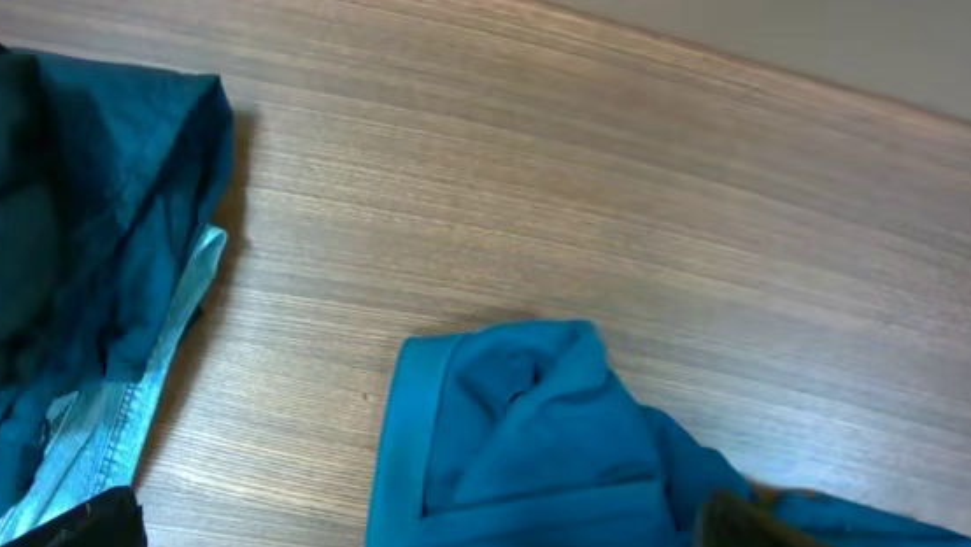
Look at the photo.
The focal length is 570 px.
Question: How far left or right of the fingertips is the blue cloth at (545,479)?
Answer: 7.9 cm to the right

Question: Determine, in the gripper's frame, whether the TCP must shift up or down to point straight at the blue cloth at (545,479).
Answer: down

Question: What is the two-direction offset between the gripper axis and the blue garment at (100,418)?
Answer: 19.2 cm to the left and 13.1 cm down

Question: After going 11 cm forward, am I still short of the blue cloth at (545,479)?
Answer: yes

